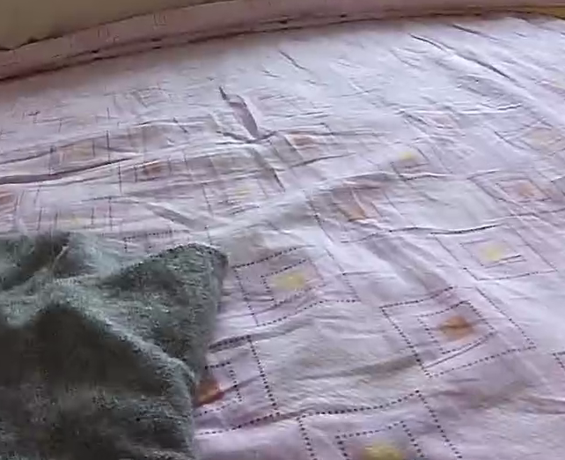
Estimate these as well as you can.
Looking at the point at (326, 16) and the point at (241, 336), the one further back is the point at (326, 16).
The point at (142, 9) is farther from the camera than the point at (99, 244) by 13.5 inches.
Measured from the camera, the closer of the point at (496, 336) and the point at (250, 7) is the point at (496, 336).
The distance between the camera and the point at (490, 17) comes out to 24.6 inches.
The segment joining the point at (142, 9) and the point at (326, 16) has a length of 7.0 inches.
